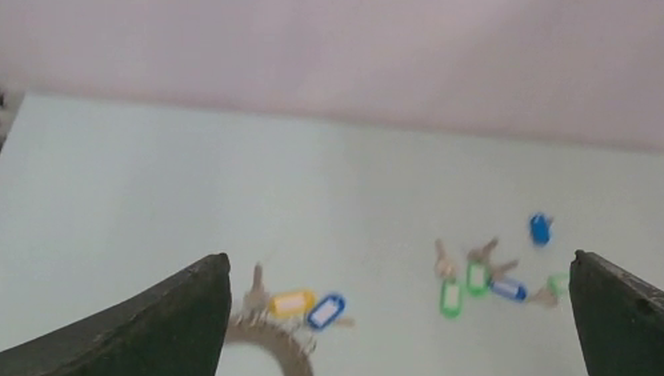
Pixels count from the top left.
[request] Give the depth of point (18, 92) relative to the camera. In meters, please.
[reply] Maybe 0.741 meters.
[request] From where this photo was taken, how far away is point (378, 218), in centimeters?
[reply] The depth is 69.4 centimeters.
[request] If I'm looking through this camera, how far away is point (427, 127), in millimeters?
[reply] Estimated at 808 millimeters.
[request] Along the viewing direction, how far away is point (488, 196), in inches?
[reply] Close to 29.3 inches.
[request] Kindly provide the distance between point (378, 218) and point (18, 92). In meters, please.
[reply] ~0.458 meters
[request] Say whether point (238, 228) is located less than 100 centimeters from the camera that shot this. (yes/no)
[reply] Yes
